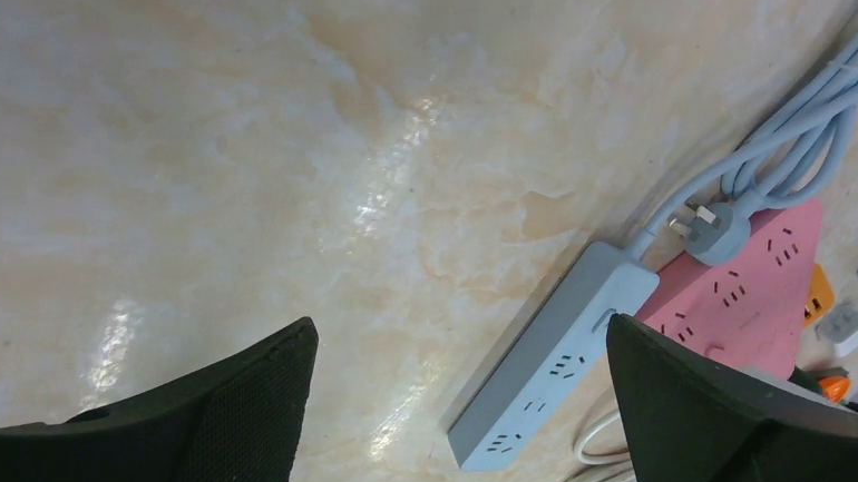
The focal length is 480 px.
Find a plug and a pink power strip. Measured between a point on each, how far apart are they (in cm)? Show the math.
Plug: pixel (718, 230), depth ≈ 27.8 cm
Pink power strip: pixel (727, 308), depth ≈ 30.5 cm
Gap in the image plane ≈ 5.2 cm
Depth gap = 30.5 − 27.8 = 2.7 cm
Distance = √(gap in the image plane² + depth gap²) = √(5.2² + 2.7²) = 5.9 cm
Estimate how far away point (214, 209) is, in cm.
17.8
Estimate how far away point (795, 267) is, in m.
0.30
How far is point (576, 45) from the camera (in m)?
0.20
